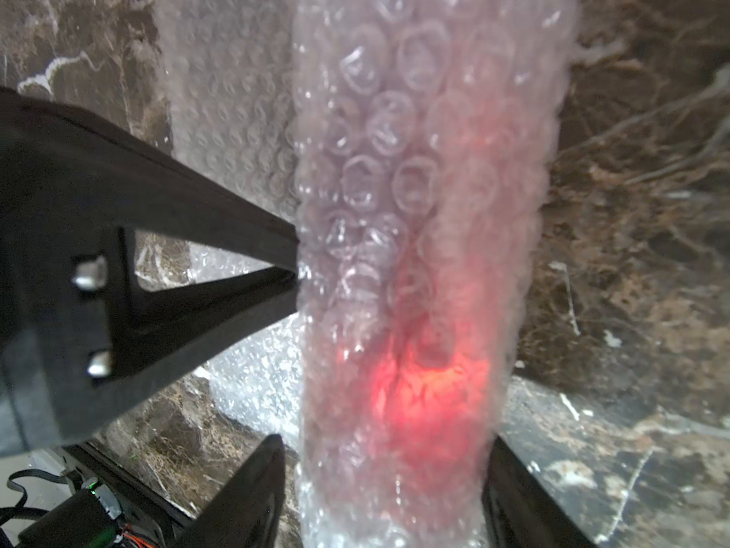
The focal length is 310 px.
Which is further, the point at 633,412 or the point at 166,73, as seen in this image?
the point at 166,73

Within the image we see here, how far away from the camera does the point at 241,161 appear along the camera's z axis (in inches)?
5.89

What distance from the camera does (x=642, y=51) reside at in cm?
7.6

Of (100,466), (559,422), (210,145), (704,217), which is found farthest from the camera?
(100,466)

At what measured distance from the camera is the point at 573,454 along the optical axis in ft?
0.360

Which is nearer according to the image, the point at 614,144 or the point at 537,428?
the point at 614,144

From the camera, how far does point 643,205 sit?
8.3 cm

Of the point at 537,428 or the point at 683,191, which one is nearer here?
the point at 683,191

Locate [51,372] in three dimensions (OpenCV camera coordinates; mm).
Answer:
(-64, 19, 66)

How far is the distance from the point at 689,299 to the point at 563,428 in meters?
0.056

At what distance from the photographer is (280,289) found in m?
0.105

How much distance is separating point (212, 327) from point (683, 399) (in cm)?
14.3

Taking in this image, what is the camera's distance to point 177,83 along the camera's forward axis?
15.6cm

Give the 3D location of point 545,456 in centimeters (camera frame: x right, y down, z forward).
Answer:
(6.9, 6.5, 11.5)

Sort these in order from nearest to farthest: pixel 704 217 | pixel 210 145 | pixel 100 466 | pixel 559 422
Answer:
pixel 704 217 < pixel 559 422 < pixel 210 145 < pixel 100 466

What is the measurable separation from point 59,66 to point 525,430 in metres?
0.318

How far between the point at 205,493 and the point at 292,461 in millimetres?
129

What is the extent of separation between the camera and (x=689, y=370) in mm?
87

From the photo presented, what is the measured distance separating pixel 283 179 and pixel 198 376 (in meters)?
0.152

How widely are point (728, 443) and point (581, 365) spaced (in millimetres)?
42

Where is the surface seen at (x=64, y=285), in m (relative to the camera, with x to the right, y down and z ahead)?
(-0.058, 0.002, 0.063)

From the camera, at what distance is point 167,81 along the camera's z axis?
15.9 centimetres

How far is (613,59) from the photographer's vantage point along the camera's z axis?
0.257 feet
